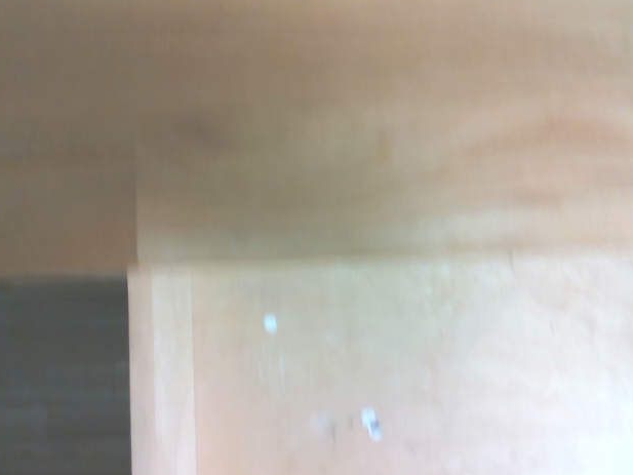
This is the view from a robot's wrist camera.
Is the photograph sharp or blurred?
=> The photograph is visibly blurred.
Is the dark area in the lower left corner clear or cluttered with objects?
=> The dark area in the lower left corner is clear of objects.
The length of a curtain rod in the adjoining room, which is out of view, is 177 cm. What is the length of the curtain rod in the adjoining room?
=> The curtain rod in the adjoining room is 177 cm long.
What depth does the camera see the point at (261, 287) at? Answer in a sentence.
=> It's about 381 mm away.
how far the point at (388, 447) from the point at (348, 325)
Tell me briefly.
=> 78 mm
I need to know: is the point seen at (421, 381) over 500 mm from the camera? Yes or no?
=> no
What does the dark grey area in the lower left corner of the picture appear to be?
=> A dark floor
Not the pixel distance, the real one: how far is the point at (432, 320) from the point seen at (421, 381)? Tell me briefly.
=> Straight line: 38 mm.
